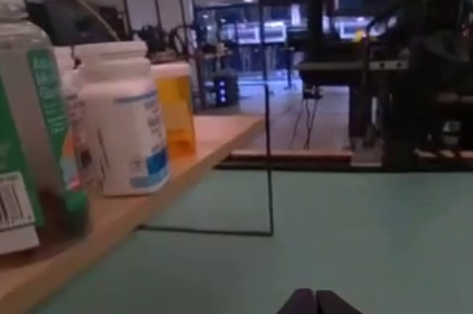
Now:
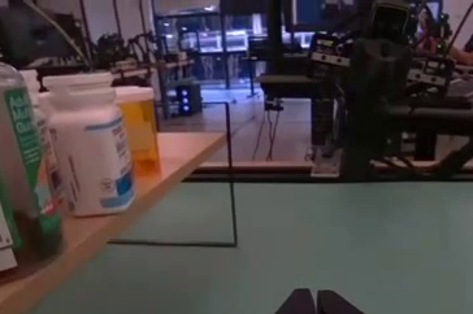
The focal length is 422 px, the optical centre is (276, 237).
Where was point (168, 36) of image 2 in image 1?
[207, 28]
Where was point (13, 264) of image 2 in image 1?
[35, 243]
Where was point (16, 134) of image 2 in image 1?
[39, 100]
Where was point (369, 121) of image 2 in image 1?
[415, 107]
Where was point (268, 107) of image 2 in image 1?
[306, 95]
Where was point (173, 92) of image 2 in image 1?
[211, 83]
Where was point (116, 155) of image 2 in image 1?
[148, 130]
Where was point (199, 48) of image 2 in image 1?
[237, 40]
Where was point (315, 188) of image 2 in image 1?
[355, 178]
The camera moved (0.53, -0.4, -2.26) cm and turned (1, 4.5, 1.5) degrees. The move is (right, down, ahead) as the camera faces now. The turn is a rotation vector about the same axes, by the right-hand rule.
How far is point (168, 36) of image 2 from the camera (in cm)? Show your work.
Match in image 1: (207, 28)
Lens distortion: small
With the camera's turn undone = (207, 28) rotated by (-1, -4.5, -1.5) degrees = (168, 36)
Parallax in x = 168 - 168 = 0 px, too small to triangulate
Depth by eye ≈ 450.3 cm
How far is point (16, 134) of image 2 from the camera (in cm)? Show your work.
Match in image 1: (39, 100)
Lens distortion: small
With the camera's turn undone = (39, 100) rotated by (-1, -4.5, -1.5) degrees = (-9, 108)
Parallax in y = 108 - 134 = -26 px
Pixels from centre = 108 - 237 = -129 px
Depth = (focal length · move down - pixels from centre · move ahead) / parallax = (422 · (-0.4) - (-129) · (-2.26)) / (-26) = (-168.8 - 291.54) / (-26) = -460.34 / (-26) = 17.7 cm
